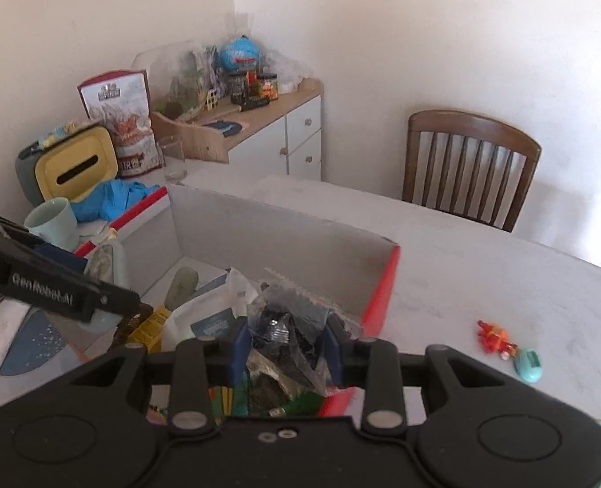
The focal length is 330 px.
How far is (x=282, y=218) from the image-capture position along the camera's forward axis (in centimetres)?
32.5

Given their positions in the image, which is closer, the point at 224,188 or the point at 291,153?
the point at 224,188

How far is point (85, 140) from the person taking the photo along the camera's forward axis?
1.664 ft

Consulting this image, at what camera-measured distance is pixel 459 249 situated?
0.44 m

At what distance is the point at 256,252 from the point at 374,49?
92.8 cm

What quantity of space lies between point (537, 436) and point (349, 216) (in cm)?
47.0

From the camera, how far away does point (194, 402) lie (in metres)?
0.06

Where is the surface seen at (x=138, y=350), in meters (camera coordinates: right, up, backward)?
(-0.045, -0.030, -0.081)

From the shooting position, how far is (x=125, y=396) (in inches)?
2.35

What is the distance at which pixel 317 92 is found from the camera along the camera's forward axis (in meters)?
1.07

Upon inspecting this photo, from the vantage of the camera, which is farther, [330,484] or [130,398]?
[130,398]

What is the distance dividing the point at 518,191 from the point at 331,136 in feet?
2.33

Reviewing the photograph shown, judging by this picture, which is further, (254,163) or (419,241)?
(254,163)

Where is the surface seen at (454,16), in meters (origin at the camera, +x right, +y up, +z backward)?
(0.486, 0.710, -0.768)

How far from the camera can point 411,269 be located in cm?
41.1

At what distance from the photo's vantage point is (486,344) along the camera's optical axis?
0.994 feet

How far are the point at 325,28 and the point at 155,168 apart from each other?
766 mm

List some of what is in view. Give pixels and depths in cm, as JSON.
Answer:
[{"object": "bench", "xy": [495, 265], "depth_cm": 41.0}, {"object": "white cabinet", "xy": [291, 136], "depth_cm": 96.2}, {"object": "small orange toy", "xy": [493, 336], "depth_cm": 30.3}]
